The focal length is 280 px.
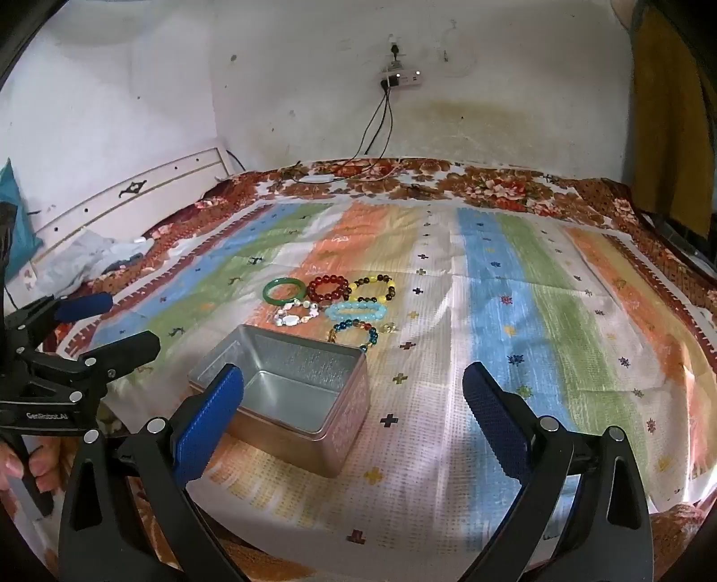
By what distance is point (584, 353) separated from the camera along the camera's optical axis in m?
0.267

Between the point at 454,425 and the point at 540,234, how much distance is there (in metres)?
0.590

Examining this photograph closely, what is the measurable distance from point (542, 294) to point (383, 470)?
372 millimetres

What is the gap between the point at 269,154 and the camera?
3.927 ft

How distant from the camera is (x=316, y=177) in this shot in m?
1.068

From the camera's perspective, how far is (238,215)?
84.1 centimetres

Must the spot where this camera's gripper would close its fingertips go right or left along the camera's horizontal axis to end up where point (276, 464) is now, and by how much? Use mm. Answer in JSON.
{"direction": "left", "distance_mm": 71}

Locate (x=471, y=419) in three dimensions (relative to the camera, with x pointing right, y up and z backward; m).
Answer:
(0.109, -0.120, -0.227)

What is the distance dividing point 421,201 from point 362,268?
42.5cm

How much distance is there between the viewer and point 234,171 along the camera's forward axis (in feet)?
4.155

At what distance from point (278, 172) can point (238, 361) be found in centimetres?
111.9

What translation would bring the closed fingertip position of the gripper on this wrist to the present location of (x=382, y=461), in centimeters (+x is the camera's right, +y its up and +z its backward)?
(2.0, -10.1, -6.6)

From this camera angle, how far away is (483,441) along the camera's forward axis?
202mm

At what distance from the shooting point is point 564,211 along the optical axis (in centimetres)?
72.2

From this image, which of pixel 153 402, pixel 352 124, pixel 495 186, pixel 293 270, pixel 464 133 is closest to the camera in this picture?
pixel 153 402

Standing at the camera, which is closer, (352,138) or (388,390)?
(388,390)

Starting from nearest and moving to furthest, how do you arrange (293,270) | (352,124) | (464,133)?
(293,270)
(464,133)
(352,124)

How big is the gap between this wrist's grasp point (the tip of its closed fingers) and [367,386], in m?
0.113

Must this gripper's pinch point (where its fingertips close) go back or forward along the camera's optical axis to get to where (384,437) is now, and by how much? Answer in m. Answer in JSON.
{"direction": "forward", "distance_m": 0.086}

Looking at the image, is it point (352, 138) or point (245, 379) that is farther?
point (352, 138)

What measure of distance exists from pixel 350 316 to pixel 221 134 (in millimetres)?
1396

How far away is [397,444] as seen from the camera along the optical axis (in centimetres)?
20.8

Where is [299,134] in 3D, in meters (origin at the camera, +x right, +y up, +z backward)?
(-0.269, 0.739, -1.107)

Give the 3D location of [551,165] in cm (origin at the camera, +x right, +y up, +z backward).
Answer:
(82.7, 54.3, -86.5)

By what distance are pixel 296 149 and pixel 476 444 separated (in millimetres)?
1314

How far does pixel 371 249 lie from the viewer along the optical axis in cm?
54.6
